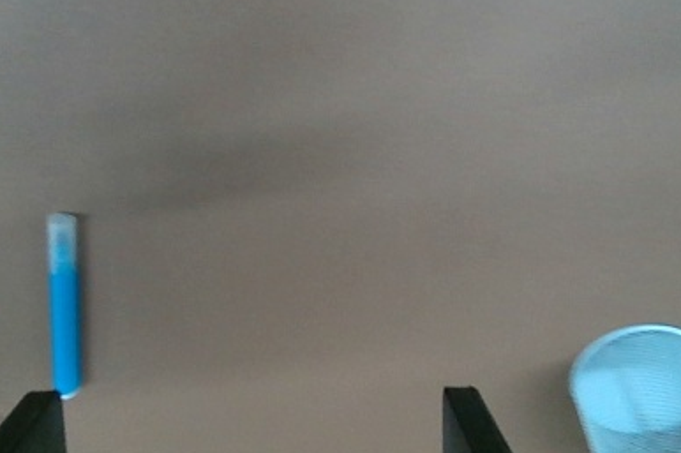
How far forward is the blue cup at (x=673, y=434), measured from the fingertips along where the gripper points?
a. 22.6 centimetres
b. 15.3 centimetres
b
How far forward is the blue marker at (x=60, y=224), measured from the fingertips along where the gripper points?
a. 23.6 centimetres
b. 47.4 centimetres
a
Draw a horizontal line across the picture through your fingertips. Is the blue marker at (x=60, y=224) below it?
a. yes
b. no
b
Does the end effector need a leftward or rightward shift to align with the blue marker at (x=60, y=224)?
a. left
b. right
a
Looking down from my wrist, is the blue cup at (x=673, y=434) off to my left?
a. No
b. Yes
a
